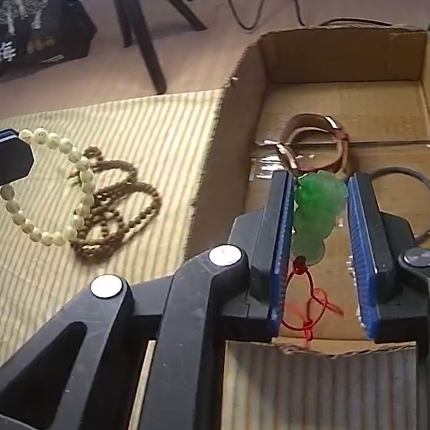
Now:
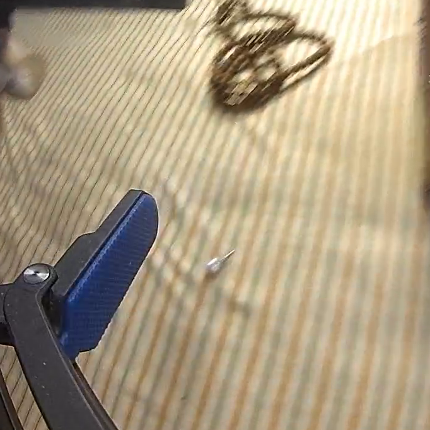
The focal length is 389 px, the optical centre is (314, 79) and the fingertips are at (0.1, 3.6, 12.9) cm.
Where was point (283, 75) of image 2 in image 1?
[123, 230]
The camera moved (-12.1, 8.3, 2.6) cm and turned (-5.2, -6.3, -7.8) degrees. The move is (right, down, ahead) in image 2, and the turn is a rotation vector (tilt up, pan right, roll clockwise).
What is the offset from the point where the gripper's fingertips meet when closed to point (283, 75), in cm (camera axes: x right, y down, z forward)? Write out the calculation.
In image 1: (123, 230)
Lens distortion: too large to triangulate
Estimated depth ~ 27.6 cm
Right of the camera = (x - centre x) * depth / focal length = (283 - 314) * 27.6 / 389 = -2.2 cm
Down from the camera = (y - centre y) * depth / focal length = (75 - 79) * 27.6 / 389 = -0.3 cm
From the fingertips = (right, down, depth) - fingertips = (-2.2, -0.3, 27.6) - (0.1, 3.6, 12.9) = (-2.3, -3.9, 14.7) cm
Is that point where the fingertips would close? no
